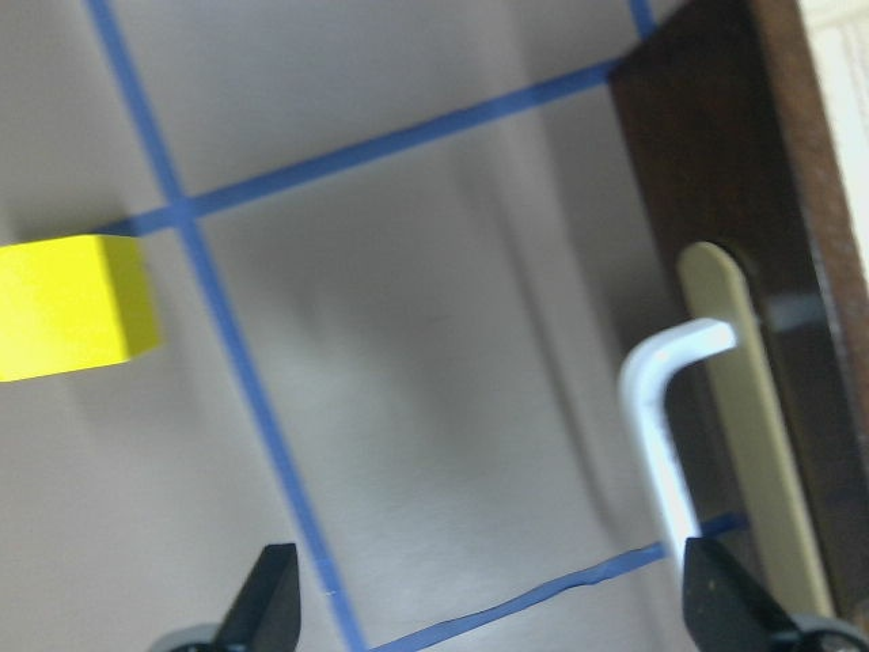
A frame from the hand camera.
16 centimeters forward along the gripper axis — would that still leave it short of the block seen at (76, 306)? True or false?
false
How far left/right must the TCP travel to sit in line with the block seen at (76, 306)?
15.2 centimeters left.
